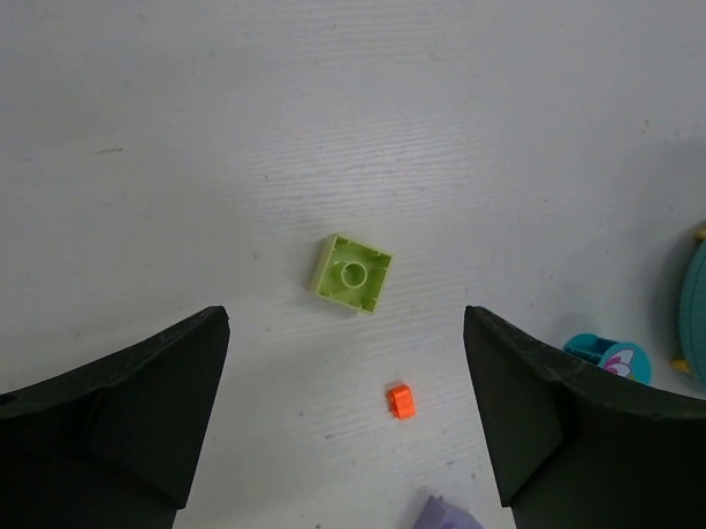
The distance between the lens and the point at x=19, y=89 is 20 centimetres.
The distance between the lens and the point at x=471, y=30 is 26 centimetres.
The distance between the lens and the point at x=552, y=512 is 8 centimetres.
The distance between the lens and the point at x=403, y=490 is 25 centimetres.
The distance between the lens and the point at x=93, y=405 is 8 centimetres.
The distance between the lens and the point at x=146, y=21 is 21 centimetres.
